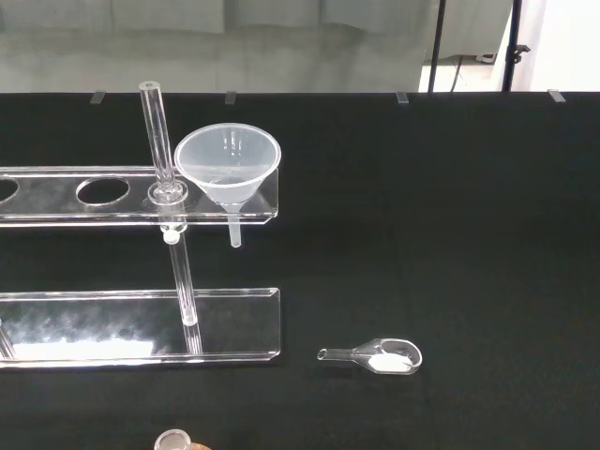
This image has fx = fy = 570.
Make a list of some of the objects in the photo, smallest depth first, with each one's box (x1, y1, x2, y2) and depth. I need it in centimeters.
1. clear glass tube: [139, 81, 175, 187], 45.5 cm
2. clear plastic funnel: [174, 124, 281, 247], 51.8 cm
3. clear glass tube: [169, 232, 202, 354], 55.7 cm
4. clear glass tube: [0, 320, 16, 359], 60.3 cm
5. clear acrylic rack: [0, 82, 280, 368], 62.3 cm

